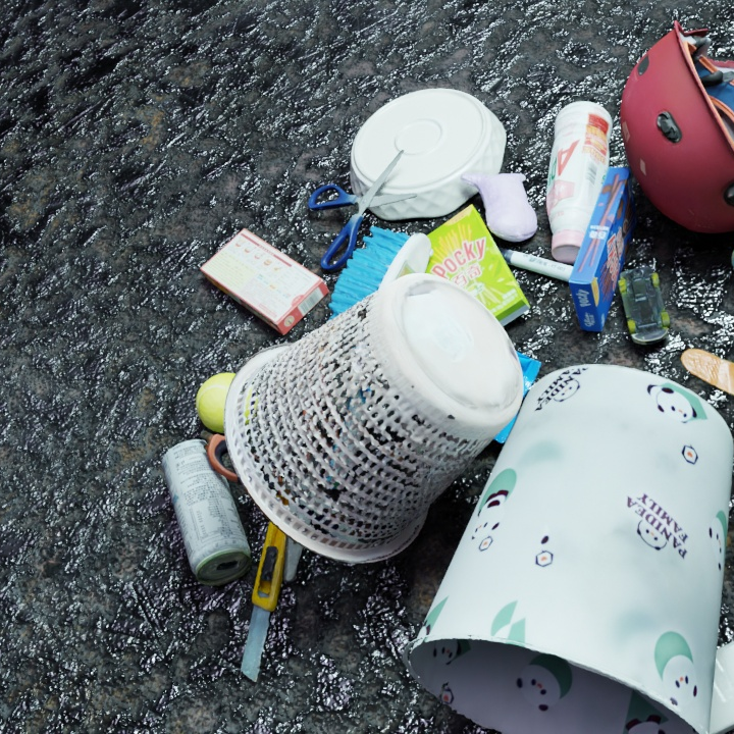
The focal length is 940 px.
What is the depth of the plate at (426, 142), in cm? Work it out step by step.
Edges: (350, 154), (504, 154)
Real size parallel to the image plane ≈ 19.2 cm
Size in the image = 504 - 350 = 154 px
Depth = focal length · real size / size in the image = 940 · 19.2 / 154 = 117.2 cm
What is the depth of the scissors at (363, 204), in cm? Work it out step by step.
Edges: (403, 150), (324, 270)
Real size parallel to the image plane ≈ 17.2 cm
Size in the image = √((403 - 324)² + (270 - 150)²) = 144 px
Depth = focal length · real size / size in the image = 940 · 17.2 / 144 = 112.3 cm
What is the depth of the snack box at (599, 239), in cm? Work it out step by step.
Edges: (627, 168), (580, 326)
Real size parallel to the image plane ≈ 17.4 cm
Size in the image = √((627 - 580)² + (326 - 168)²) = 165 px
Depth = focal length · real size / size in the image = 940 · 17.4 / 165 = 99.1 cm
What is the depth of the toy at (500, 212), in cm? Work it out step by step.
Edges: (463, 173), (532, 236)
Real size parallel to the image plane ≈ 10.8 cm
Size in the image = √((532 - 463)² + (236 - 173)²) = 93 px
Depth = focal length · real size / size in the image = 940 · 10.8 / 93 = 109.2 cm
